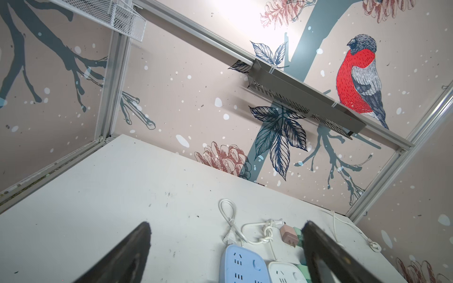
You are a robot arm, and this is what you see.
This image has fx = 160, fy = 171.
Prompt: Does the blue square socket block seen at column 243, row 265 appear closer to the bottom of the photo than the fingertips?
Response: yes

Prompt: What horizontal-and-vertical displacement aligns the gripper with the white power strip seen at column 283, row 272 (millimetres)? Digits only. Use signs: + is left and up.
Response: (-129, -312)

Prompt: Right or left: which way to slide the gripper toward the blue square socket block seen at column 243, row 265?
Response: right

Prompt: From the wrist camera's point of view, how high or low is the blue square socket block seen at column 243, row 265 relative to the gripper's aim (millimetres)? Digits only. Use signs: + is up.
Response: -271

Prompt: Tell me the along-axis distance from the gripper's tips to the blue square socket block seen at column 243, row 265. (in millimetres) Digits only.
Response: 116

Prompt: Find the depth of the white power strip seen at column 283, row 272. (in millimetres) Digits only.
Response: 345

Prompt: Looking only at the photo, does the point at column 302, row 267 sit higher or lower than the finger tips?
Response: lower

